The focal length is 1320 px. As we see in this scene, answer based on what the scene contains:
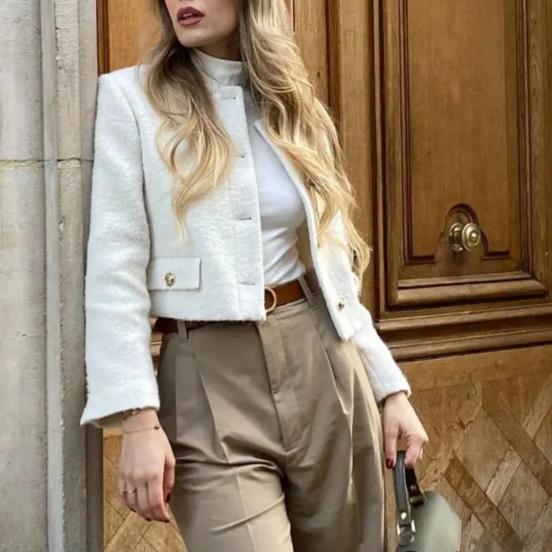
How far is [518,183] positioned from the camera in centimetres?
433

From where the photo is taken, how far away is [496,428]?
13.9 feet

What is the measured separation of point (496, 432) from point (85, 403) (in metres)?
1.92

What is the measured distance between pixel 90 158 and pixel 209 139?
0.82ft

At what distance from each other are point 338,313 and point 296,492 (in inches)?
14.8

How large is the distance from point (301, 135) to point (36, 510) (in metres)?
0.95

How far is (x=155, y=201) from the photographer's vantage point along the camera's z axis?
260 centimetres

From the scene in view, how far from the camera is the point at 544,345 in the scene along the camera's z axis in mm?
4383

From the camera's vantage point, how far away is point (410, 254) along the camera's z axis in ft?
13.1

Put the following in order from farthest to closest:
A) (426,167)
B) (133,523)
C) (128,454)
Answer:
(426,167) > (133,523) > (128,454)

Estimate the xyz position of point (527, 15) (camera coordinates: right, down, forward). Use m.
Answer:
(0.81, -0.84, 4.31)

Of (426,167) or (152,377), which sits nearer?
(152,377)

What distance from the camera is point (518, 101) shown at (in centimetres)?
433

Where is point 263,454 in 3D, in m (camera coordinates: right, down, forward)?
(-0.03, 0.35, 2.62)

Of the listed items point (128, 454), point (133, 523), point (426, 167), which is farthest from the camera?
point (426, 167)

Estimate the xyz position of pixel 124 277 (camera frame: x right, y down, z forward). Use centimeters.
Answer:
(-29, 0, 254)

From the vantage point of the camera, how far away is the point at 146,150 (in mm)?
2596

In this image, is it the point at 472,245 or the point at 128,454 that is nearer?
the point at 128,454

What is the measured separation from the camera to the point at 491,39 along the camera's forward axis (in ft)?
13.9

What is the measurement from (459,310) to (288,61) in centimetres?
156

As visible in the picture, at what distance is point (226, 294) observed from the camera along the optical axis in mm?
2580

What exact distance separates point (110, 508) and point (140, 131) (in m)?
1.10

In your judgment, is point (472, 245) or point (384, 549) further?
point (472, 245)
